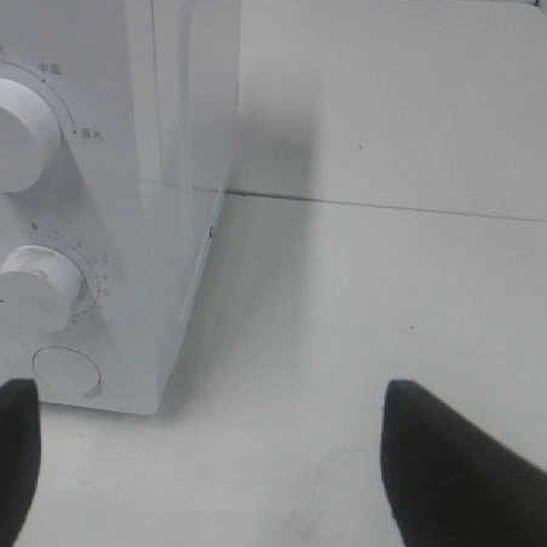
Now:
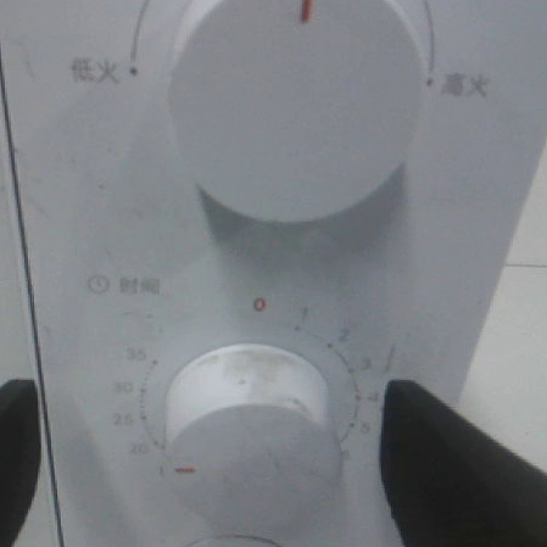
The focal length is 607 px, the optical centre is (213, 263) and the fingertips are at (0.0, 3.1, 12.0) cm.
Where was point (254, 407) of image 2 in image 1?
[18, 272]
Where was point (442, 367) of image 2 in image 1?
[132, 263]
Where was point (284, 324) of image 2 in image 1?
[49, 236]
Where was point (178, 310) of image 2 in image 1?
out of view
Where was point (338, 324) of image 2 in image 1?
[74, 238]
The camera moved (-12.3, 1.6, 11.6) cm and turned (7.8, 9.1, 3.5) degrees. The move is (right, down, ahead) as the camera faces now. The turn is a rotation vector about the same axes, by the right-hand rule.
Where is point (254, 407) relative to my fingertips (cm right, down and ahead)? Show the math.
In image 1: (18, 272)
Lens distortion: small
Without the rotation = (18, 272) rotated by (-7.8, -9.1, -3.5) degrees = (-95, 375)
Parallax in x = -95 - 254 = -349 px
Pixels from centre = -95 - 213 = -308 px
Depth = (focal length * move right - pixels from centre * move ahead) / parallax = (607 * (-12.3) - (-308) * 11.6) / (-349) = (-7466.1 - (-3572.8)) / (-349) = -3893.3 / (-349) = 11.2 cm
Right of the camera = (x - centre x) * depth / focal length = (254 - 213) * 11.2 / 607 = 0.8 cm
Down from the camera = (y - centre y) * depth / focal length = (407 - 263) * 11.2 / 607 = 2.7 cm
Offset = (right, down, depth) - fingertips = (0.8, 2.7, 11.2) - (0.0, 3.1, 12.0) = (0.8, -0.4, -0.8) cm
Between the fingers? yes
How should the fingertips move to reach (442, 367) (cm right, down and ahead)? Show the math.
In image 1: (132, 263)
Lens distortion: small
Without the rotation = (132, 263) rotated by (-7.8, -9.1, -3.5) degrees = (32, 356)
Parallax in x = 32 - 442 = -410 px
Pixels from centre = 32 - 213 = -181 px
Depth = (focal length * move right - pixels from centre * move ahead) / parallax = (607 * (-12.3) - (-181) * 11.6) / (-410) = (-7466.1 - (-2099.6)) / (-410) = -5366.5 / (-410) = 13.1 cm
Right of the camera = (x - centre x) * depth / focal length = (442 - 213) * 13.1 / 607 = 4.9 cm
Down from the camera = (y - centre y) * depth / focal length = (367 - 263) * 13.1 / 607 = 2.2 cm
Offset = (right, down, depth) - fingertips = (4.9, 2.2, 13.1) - (0.0, 3.1, 12.0) = (4.9, -0.9, 1.1) cm
Between the fingers? maybe
